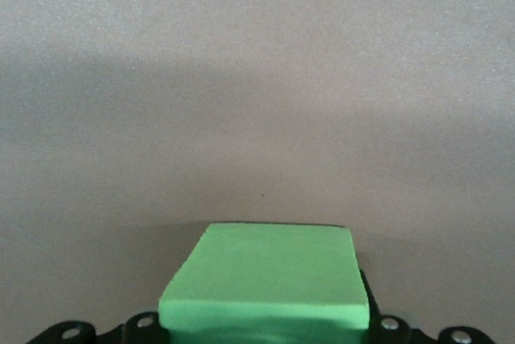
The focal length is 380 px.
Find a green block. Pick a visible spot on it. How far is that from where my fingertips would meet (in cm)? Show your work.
Where the fingertips would meet: at (277, 298), depth ≈ 16.4 cm
Green block: at (264, 307), depth ≈ 10.4 cm
Forward = object depth - fingertip depth = 10.4 - 16.4 = -6.0 cm
Right of the fingertips ≈ 0.0 cm
Down from the fingertips ≈ -2.0 cm
Straight-line distance = √(forward² + right² + down²) = √((-6.0)² + 0.0² + (-2.0)²) = 6.3 cm
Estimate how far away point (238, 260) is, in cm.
12.8
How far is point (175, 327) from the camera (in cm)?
10.5
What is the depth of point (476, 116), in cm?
15.3
